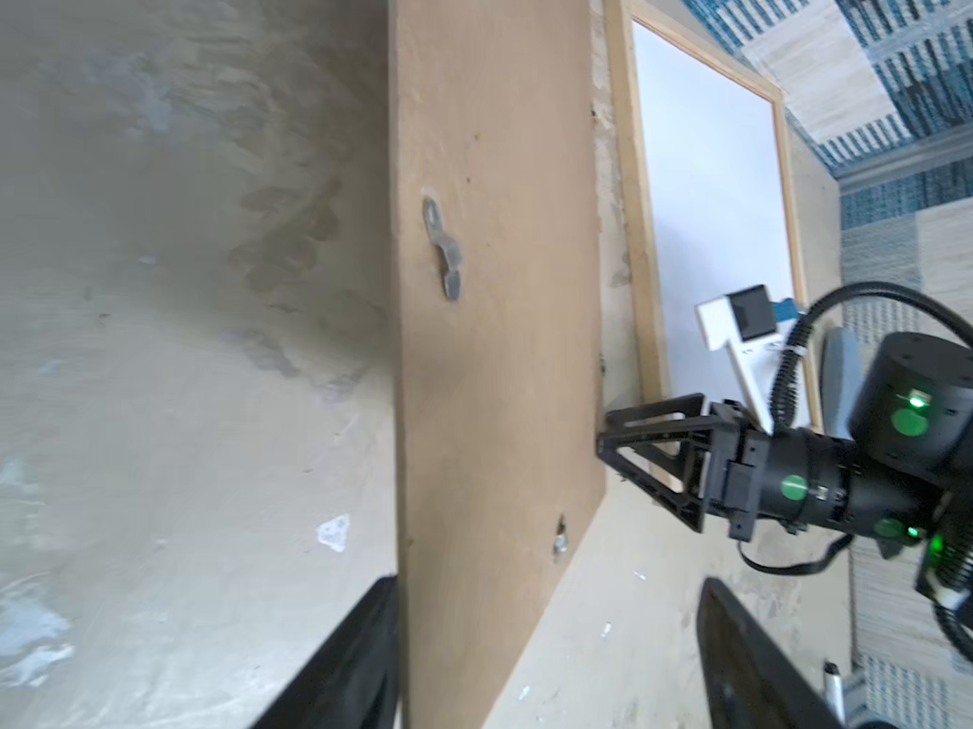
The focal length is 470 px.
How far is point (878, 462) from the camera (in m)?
0.290
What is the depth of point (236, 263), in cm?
23.0
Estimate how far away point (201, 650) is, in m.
0.207
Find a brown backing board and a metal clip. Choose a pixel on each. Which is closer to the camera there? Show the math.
Brown backing board: pixel (490, 10), depth: about 14.9 cm
Metal clip: pixel (444, 241), depth: about 10.7 cm
Depths: 10.7 < 14.9
Answer: metal clip
